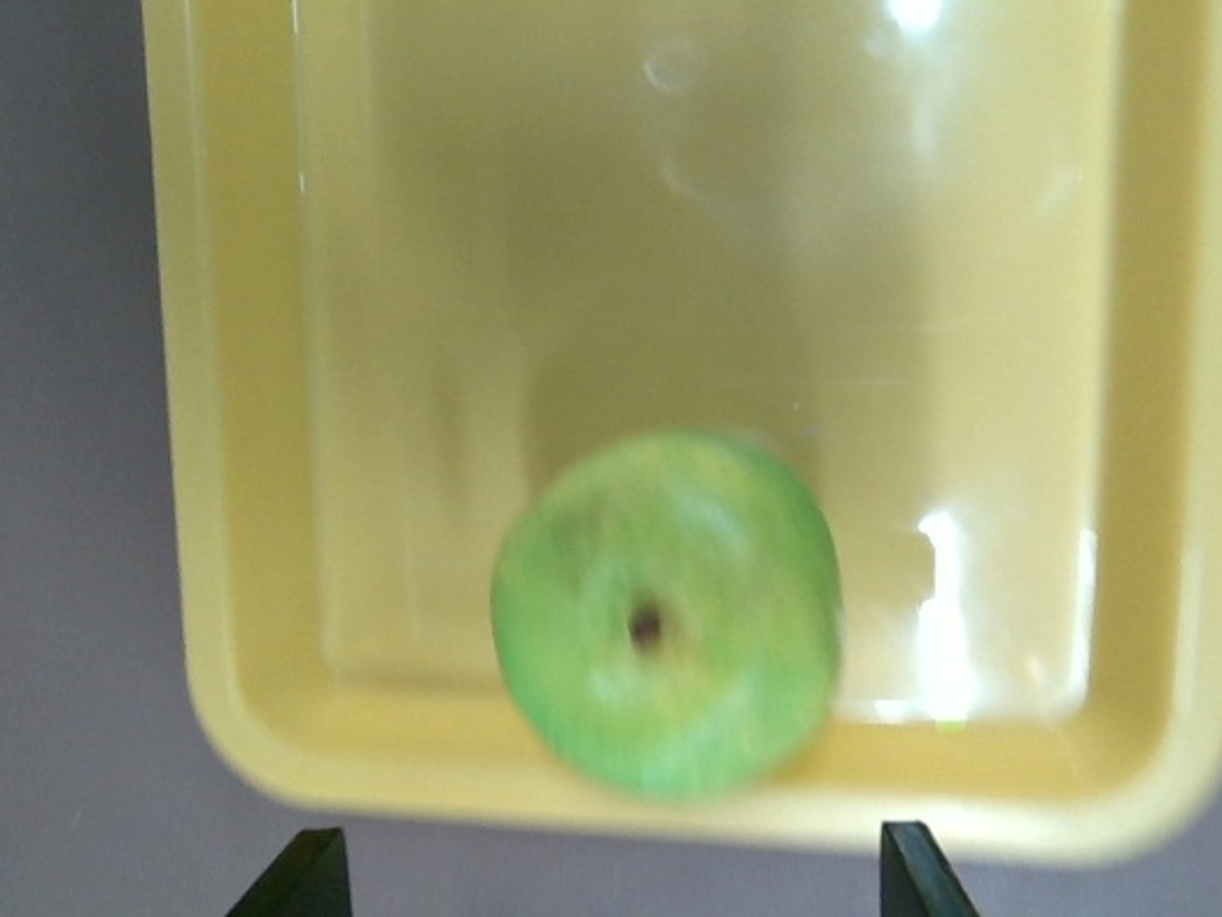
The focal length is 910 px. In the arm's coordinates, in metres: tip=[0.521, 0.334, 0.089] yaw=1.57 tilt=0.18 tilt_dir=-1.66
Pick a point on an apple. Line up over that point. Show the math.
Apple: pixel (663, 614)
Going straight down, the gripper lands at: (636, 799)
Error right in the image ≈ 0.006 m
Error up in the image ≈ 0.038 m
Image right, in the arm's axes = (cos(yaw), sin(yaw)) = (cos(1.57), sin(1.57)) = (0.001, 1.000)
Image up, in the arm's axes = (-sin(yaw), cos(yaw)) = (-1.000, 0.001)
Move = error right × image right + error up × image up = 0.006 × (0.001, 1.000) + 0.038 × (-1.000, 0.001) = (-0.038, 0.006) m
Goal = tip + move = (0.521, 0.334) + (-0.038, 0.006) = (0.483, 0.340) m
Distance to move = √((-0.038)² + 0.006²) = 0.038 m
Lined up before the move (within 0.02 m)? 0.038 ≥ 0.02, so no
